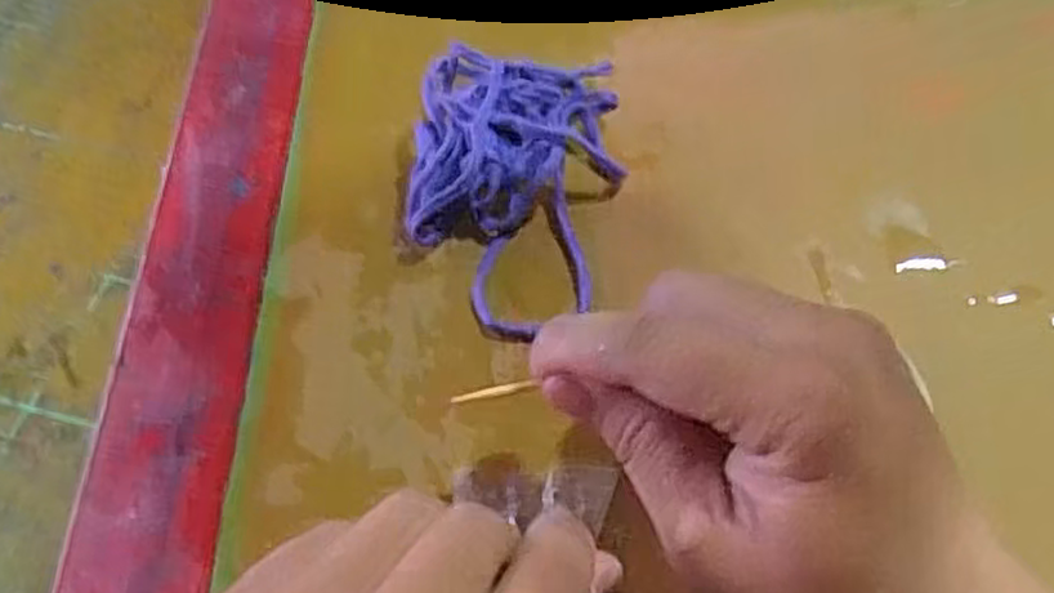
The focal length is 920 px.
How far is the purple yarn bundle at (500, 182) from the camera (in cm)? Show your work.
Endpoints: (517, 59), (519, 343)
Actual size ≈ 8.7 cm
Size in pixels = sqrt((519 - 517)^2 + (343 - 59)^2) = 284 px
Depth = focal length * actual size / size in pixels = 920 * 8.7 / 284 = 28.2 cm
